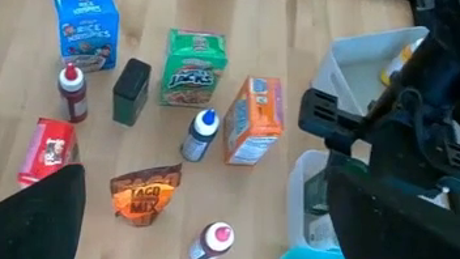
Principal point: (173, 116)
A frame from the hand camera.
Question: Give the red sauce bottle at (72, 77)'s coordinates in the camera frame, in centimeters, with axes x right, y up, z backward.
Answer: (-11.6, 4.1, -50.3)

